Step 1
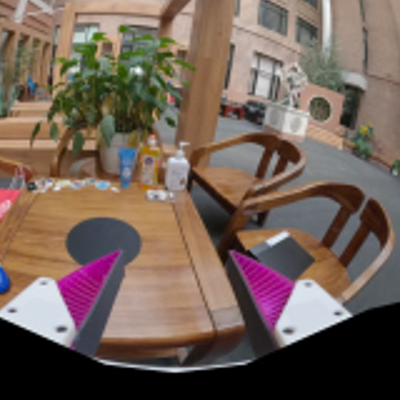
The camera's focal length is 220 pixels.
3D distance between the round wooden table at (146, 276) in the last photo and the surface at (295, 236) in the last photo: 86 centimetres
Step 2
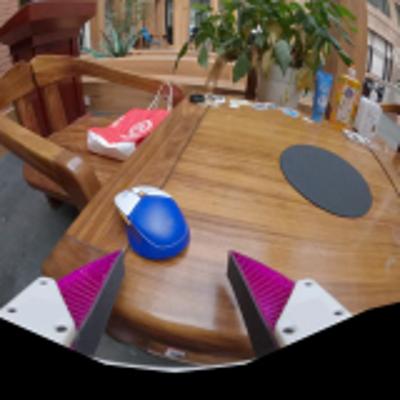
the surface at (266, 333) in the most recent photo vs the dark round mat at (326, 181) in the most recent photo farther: the dark round mat at (326, 181) in the most recent photo
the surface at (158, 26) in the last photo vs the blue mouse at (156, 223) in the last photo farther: the surface at (158, 26) in the last photo
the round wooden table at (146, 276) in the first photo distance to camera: 50 centimetres
